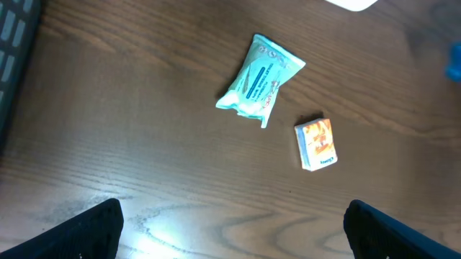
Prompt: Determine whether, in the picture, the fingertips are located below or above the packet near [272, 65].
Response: Below

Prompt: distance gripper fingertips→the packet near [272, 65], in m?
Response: About 0.268 meters

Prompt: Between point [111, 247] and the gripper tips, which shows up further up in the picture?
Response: The gripper tips

